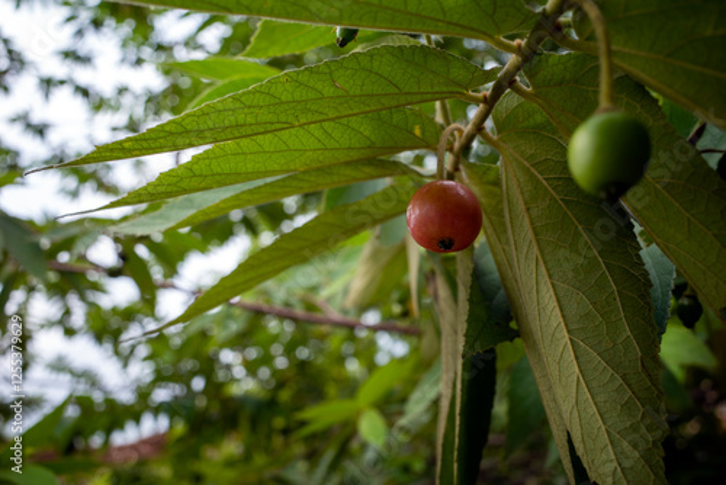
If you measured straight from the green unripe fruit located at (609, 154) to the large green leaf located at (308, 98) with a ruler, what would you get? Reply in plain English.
The vector from the green unripe fruit located at (609, 154) to the large green leaf located at (308, 98) has a length of 50mm.
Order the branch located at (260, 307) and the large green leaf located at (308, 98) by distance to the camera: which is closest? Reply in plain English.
In the comparison between the branch located at (260, 307) and the large green leaf located at (308, 98), the closer to the camera is the large green leaf.
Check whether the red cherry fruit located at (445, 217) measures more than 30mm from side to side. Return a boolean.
false
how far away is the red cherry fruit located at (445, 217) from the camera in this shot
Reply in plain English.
Measured from the camera, the red cherry fruit located at (445, 217) is 124mm away.
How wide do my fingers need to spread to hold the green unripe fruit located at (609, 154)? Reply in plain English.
To fit around the green unripe fruit located at (609, 154), the fingers should spread 11mm.
